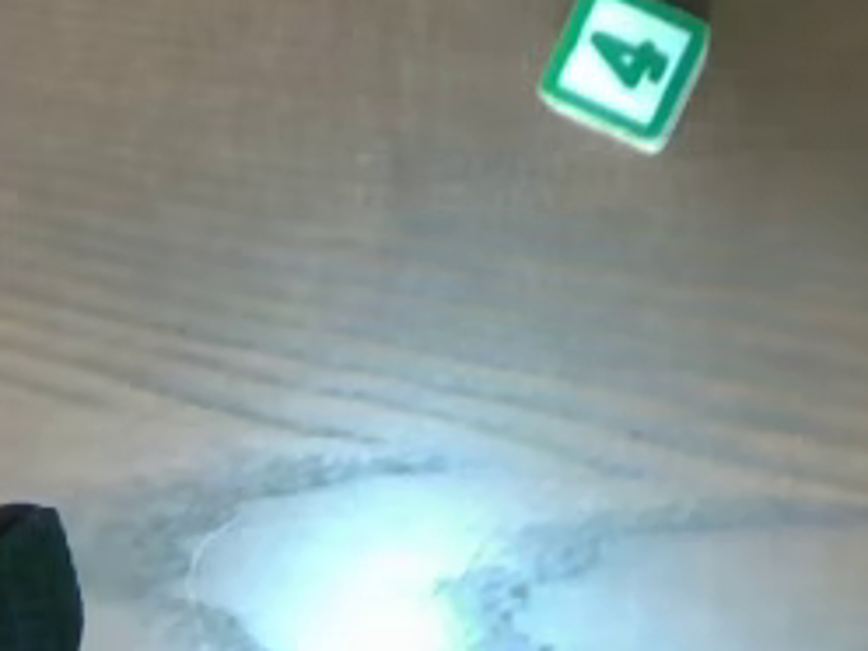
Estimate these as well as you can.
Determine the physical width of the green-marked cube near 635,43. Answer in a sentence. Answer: Measured across, the green-marked cube near 635,43 comes to 3.2 centimeters.
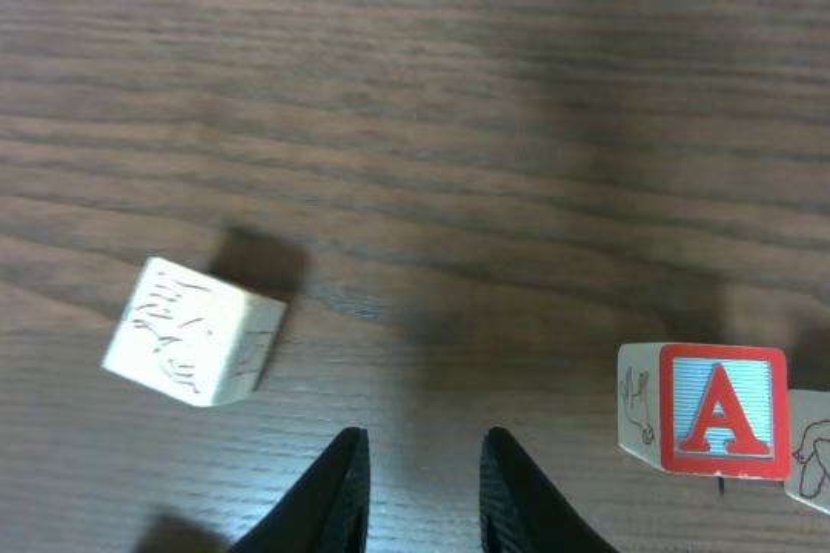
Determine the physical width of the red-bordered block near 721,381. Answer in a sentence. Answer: Measured across, the red-bordered block near 721,381 comes to 2.9 centimeters.
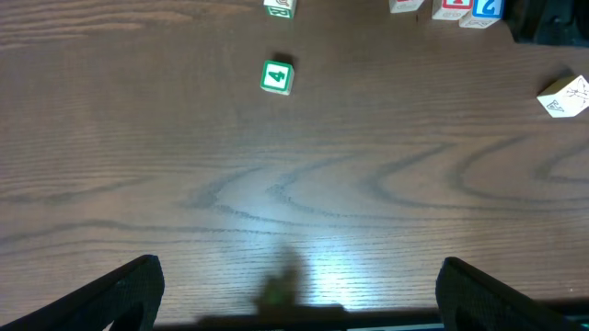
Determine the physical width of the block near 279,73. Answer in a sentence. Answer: Measured across, the block near 279,73 comes to 3.2 centimeters.
